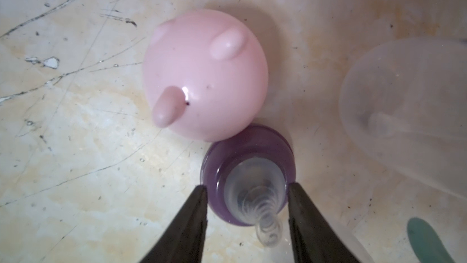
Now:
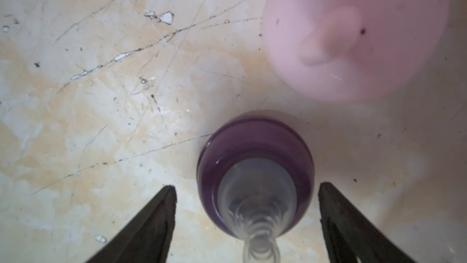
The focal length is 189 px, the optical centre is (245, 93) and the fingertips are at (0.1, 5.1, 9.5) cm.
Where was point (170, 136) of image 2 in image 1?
[65, 172]
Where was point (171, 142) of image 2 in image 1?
[66, 179]
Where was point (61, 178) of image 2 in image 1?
out of view
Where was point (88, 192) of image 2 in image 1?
out of view
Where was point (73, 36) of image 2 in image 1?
out of view
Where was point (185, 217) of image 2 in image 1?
[89, 248]
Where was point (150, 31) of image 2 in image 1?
[33, 75]
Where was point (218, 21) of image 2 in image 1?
[106, 65]
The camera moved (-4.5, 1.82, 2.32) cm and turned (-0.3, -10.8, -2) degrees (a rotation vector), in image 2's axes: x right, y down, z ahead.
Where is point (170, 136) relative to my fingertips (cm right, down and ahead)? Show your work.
Match in image 1: (65, 172)
Lens distortion: small
With the camera's turn undone = (65, 172) rotated by (0.3, 10.8, 2) degrees = (121, 155)
Disparity in x = 121 − 170 = -49 px
Pixels from centre = 121 − 245 = -124 px
Depth = (focal length × move right − pixels from centre × move ahead) ÷ disparity = (189 × (-4.5) − (-124) × 2.32) ÷ (-49) = (-850.5 − (-287.68)) ÷ (-49) = -562.82 ÷ (-49) = 11.5 cm
Right of the camera ≈ -4.6 cm
Down from the camera ≈ 2.4 cm
From the fingertips = (right, down, depth) − fingertips = (-4.6, 2.4, 11.5) − (0.1, 5.1, 9.5) = (-4.7, -2.7, 2.0) cm
Is that point where the fingertips would close? no
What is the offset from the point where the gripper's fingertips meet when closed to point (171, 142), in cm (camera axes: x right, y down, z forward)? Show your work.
Match in image 1: (66, 179)
Lens distortion: small
With the camera's turn undone = (66, 179) rotated by (0.3, 10.8, 2) degrees = (122, 161)
Disparity in x = 122 − 171 = -49 px
Pixels from centre = 122 − 245 = -123 px
Depth = (focal length × move right − pixels from centre × move ahead) ÷ disparity = (189 × (-4.5) − (-123) × 2.32) ÷ (-49) = (-850.5 − (-285.36)) ÷ (-49) = -565.14 ÷ (-49) = 11.5 cm
Right of the camera ≈ -4.5 cm
Down from the camera ≈ 2.8 cm
From the fingertips = (right, down, depth) − fingertips = (-4.5, 2.8, 11.5) − (0.1, 5.1, 9.5) = (-4.6, -2.3, 2.0) cm
Is that point where the fingertips would close? no
